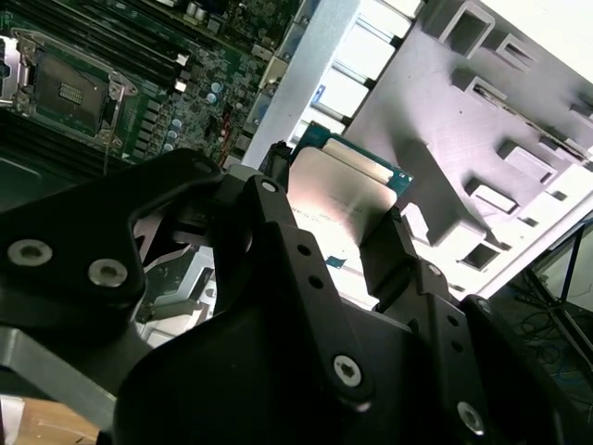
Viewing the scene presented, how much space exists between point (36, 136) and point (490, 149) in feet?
1.424

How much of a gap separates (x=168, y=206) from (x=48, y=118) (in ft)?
1.032

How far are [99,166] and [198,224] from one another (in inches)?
11.93

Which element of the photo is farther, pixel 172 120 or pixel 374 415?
pixel 172 120

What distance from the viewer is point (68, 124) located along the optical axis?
1.087 feet

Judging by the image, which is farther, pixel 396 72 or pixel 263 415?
pixel 396 72

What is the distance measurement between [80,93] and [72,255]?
1.025ft

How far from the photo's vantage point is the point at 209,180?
0.348ft

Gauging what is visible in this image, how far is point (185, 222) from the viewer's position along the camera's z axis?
0.346 ft

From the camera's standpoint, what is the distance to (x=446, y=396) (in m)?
0.070

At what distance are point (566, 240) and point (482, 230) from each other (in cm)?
130.2

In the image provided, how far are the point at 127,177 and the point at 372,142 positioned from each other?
297 millimetres

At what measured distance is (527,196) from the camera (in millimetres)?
386

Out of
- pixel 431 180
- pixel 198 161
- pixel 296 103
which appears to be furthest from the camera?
pixel 431 180

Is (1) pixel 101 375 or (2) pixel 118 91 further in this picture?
(2) pixel 118 91

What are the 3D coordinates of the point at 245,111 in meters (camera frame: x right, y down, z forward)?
(-0.044, -0.095, 0.320)

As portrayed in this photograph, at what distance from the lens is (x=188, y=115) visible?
326 millimetres

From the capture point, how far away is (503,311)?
1.664 m

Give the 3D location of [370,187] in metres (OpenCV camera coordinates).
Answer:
(0.029, -0.013, 0.144)

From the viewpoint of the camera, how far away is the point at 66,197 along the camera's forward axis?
77 millimetres

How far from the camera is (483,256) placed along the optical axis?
1.299 ft

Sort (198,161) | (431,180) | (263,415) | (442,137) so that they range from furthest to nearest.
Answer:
1. (442,137)
2. (431,180)
3. (198,161)
4. (263,415)

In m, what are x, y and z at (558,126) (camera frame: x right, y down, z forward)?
(0.248, -0.089, 0.342)
